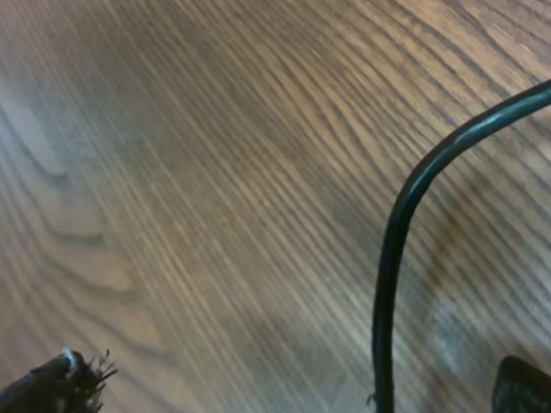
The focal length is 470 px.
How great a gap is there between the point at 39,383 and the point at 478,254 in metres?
0.119

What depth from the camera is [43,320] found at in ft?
0.699

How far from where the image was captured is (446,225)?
0.144 m

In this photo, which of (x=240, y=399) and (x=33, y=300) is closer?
(x=240, y=399)

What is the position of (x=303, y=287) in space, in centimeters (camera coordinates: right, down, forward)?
(1.0, 2.8, 16.2)

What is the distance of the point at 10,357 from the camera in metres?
0.218

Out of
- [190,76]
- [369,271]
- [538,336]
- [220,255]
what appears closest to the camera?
[538,336]

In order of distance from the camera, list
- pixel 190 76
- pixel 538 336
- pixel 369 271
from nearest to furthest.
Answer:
pixel 538 336
pixel 369 271
pixel 190 76

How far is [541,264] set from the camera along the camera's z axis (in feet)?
0.430

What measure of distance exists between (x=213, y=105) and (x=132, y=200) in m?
0.053

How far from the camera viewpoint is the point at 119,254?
200 millimetres

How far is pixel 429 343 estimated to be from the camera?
5.54 inches

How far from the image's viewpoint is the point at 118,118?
21.3 centimetres

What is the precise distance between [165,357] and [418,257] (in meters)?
0.104

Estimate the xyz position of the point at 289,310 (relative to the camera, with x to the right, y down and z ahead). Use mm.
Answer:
(5, 36, 163)

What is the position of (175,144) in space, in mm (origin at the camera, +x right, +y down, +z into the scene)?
(-41, -26, 196)

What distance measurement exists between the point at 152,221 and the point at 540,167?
5.68 inches

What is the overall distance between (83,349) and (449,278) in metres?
0.152

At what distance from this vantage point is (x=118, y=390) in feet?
0.620

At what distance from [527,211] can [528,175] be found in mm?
11

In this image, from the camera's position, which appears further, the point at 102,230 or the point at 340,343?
the point at 102,230

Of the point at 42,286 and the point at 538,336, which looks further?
the point at 42,286

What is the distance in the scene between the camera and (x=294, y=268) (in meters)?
0.164
